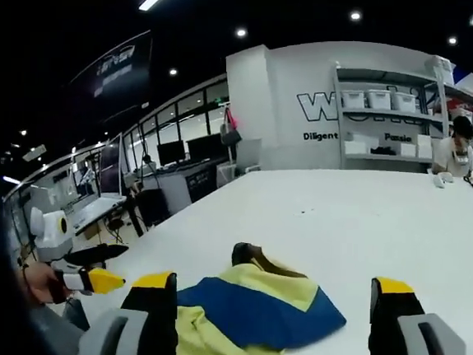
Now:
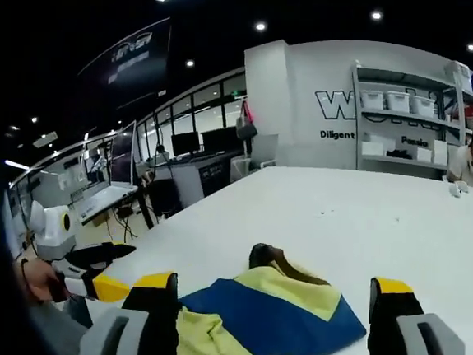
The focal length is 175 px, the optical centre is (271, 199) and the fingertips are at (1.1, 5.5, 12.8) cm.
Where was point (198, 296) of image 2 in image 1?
[185, 294]
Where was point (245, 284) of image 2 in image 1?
[226, 280]
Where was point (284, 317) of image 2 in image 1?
[262, 309]
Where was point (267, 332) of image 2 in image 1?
[247, 322]
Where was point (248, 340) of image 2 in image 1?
[230, 330]
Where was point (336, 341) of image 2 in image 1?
[314, 331]
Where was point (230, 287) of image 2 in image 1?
[215, 284]
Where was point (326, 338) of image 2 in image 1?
[305, 328]
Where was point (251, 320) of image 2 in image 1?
[232, 311]
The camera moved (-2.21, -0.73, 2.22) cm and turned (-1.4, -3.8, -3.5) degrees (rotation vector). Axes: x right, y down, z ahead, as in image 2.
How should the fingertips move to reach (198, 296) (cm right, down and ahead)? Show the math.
In image 1: (185, 294)
Lens distortion: large, but it has little effect on this depth
Without the rotation = (185, 294) rotated by (1.4, 3.8, 3.5) degrees = (195, 281)
Parallax in y = 281 - 296 = -15 px
Pixels from centre = 281 - 199 = 82 px
Depth = (focal length * move down - pixels from centre * move ahead) / parallax = (175 * (-0.73) - 82 * 2.22) / (-15) = (-127.75 - 182.04) / (-15) = -309.79 / (-15) = 20.7 cm
Right of the camera ≈ -10.6 cm
Down from the camera ≈ 14.1 cm
Offset = (right, down, depth) - fingertips = (-10.6, 14.1, 20.7) - (1.1, 5.5, 12.8) = (-11.7, 8.6, 7.9) cm
If I closed now, would that point be between the fingertips? no
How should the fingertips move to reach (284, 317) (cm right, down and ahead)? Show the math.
In image 1: (262, 309)
Lens distortion: too large to triangulate
Depth by eye ≈ 17.0 cm
Right of the camera ≈ 1.5 cm
Down from the camera ≈ 13.9 cm
Offset = (right, down, depth) - fingertips = (1.5, 13.9, 17.0) - (1.1, 5.5, 12.8) = (0.4, 8.4, 4.2) cm
If I closed now, would that point be between the fingertips? no
